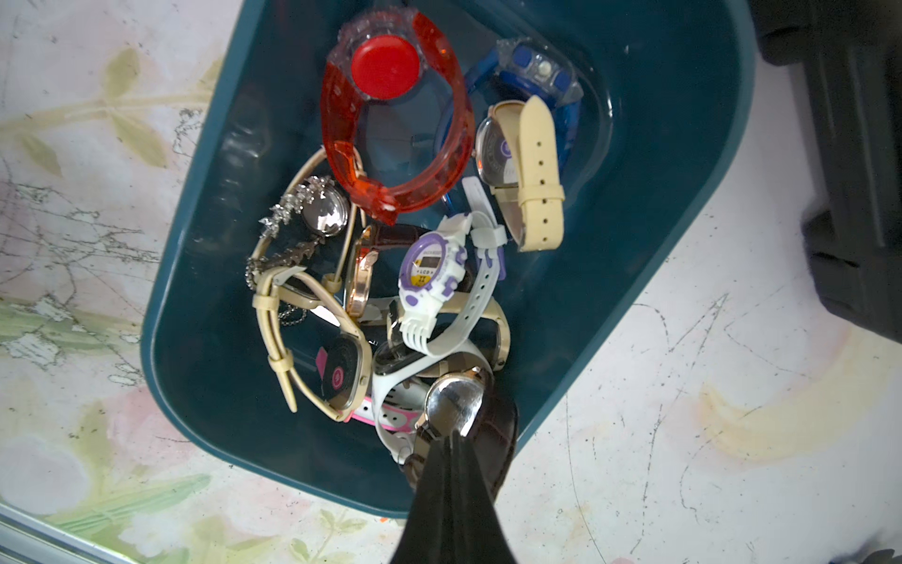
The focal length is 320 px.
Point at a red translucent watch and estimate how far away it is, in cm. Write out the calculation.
Pixel: (392, 43)
Edge pixels: (323, 133), (467, 94)
Size in the image = sqrt((467 - 323)^2 + (133 - 94)^2) = 149 px
Actual size ≈ 6.3 cm
Depth = focal length * actual size / size in the image = 320 * 6.3 / 149 = 13.5 cm
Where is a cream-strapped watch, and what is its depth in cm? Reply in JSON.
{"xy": [531, 204], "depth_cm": 12.0}
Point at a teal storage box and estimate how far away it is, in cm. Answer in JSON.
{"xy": [662, 59], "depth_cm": 12.7}
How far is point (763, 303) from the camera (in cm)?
21.3
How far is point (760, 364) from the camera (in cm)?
22.8
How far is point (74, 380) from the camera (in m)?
0.197
